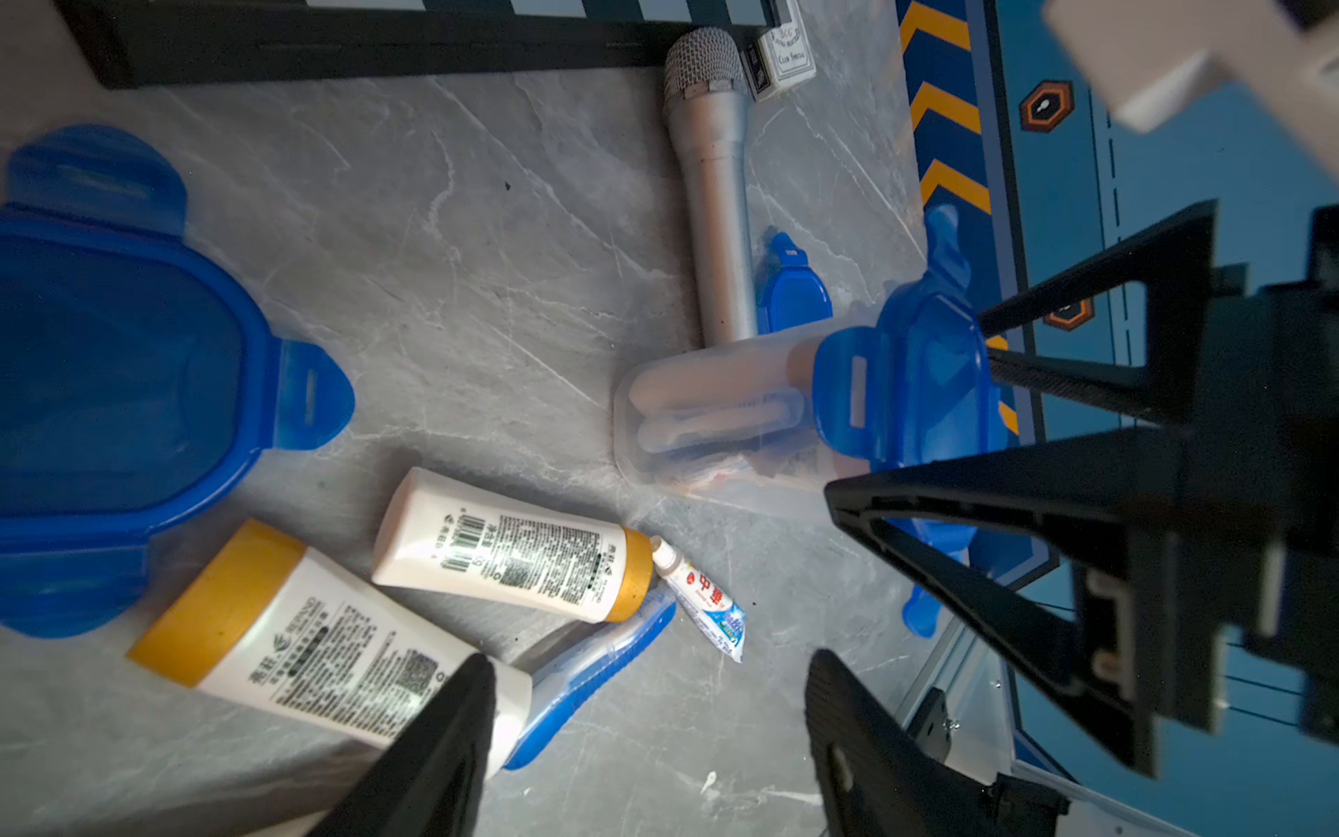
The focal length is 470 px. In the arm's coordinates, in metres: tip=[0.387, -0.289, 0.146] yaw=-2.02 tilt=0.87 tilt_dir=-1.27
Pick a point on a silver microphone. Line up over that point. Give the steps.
Silver microphone: pixel (713, 196)
Spot straight below the gripper: (473, 576)
Offset right in the image ≈ 0.125 m
Offset up in the image ≈ 0.174 m
Image right, in the arm's axes = (cos(yaw), sin(yaw)) = (cos(-2.02), sin(-2.02)) = (-0.434, -0.901)
Image up, in the arm's axes = (-sin(yaw), cos(yaw)) = (0.901, -0.434)
Move = offset right × image right + offset up × image up = 0.125 × (-0.434, -0.901) + 0.174 × (0.901, -0.434) = (0.103, -0.188) m
Goal = tip + move = (0.387, -0.289) + (0.103, -0.188) = (0.490, -0.477) m
Distance to move = √(0.103² + (-0.188)²) = 0.214 m
Already lined up (within 0.02 m)? 0.214 ≥ 0.02, so no
